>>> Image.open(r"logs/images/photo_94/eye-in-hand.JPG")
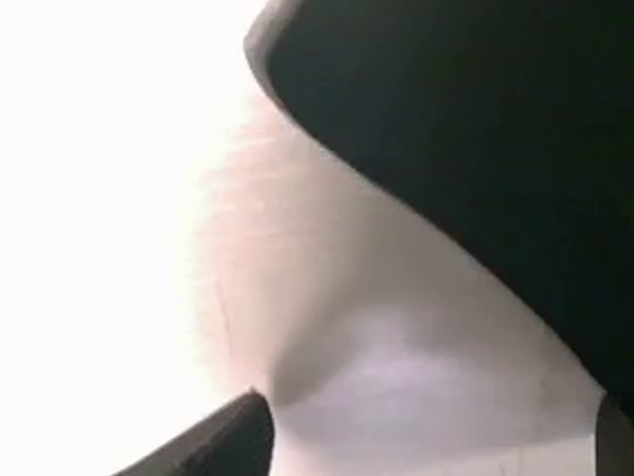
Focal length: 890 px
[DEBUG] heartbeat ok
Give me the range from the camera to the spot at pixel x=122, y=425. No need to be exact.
I'd say 168 mm.
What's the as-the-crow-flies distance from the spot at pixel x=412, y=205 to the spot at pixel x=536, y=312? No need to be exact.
27 mm or so.
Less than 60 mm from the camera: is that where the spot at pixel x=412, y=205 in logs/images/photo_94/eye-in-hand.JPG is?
no
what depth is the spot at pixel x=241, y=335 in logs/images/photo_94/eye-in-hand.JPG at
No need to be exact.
Roughly 154 mm from the viewpoint.
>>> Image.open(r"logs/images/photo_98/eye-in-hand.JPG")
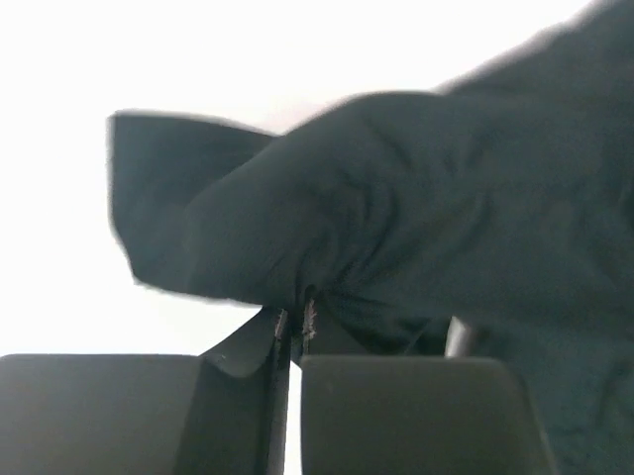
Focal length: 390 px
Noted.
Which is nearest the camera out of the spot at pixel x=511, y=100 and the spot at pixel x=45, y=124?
The nearer one is the spot at pixel x=45, y=124.
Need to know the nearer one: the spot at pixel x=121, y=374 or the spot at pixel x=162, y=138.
Going with the spot at pixel x=121, y=374.
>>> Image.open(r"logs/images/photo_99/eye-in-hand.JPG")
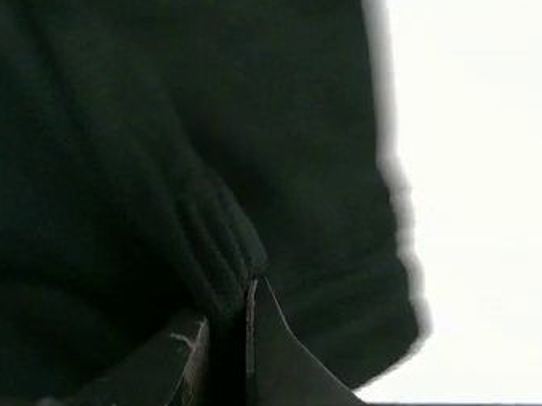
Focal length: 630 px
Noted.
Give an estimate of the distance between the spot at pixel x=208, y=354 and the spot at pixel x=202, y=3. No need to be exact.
About 111 mm, straight-line.
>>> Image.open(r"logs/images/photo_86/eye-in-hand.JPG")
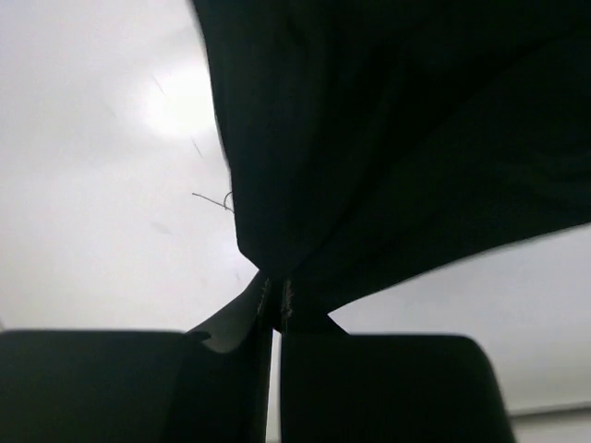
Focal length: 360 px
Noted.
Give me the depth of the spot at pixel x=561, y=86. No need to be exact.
It's 194 mm away.
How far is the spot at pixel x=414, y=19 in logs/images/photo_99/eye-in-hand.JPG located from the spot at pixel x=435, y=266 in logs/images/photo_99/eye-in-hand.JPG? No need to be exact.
Straight line: 119 mm.
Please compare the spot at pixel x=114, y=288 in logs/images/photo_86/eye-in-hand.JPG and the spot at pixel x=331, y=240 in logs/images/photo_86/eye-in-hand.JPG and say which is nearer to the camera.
The spot at pixel x=331, y=240 in logs/images/photo_86/eye-in-hand.JPG.
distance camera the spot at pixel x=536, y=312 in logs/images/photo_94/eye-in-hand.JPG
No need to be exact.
The camera is 138 mm from the spot at pixel x=536, y=312 in logs/images/photo_94/eye-in-hand.JPG.
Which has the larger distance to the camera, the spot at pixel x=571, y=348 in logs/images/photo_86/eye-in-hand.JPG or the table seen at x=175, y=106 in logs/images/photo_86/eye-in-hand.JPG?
The spot at pixel x=571, y=348 in logs/images/photo_86/eye-in-hand.JPG is more distant.
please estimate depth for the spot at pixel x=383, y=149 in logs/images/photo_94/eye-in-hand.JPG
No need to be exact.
Close to 133 mm.
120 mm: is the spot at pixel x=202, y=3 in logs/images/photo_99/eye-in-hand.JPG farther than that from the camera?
yes
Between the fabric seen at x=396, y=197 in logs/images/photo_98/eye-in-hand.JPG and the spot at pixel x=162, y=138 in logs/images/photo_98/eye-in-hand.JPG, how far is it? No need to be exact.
About 96 mm apart.
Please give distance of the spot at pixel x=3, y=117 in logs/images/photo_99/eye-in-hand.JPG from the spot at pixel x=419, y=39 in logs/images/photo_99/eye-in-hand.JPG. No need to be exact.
I get 171 mm.
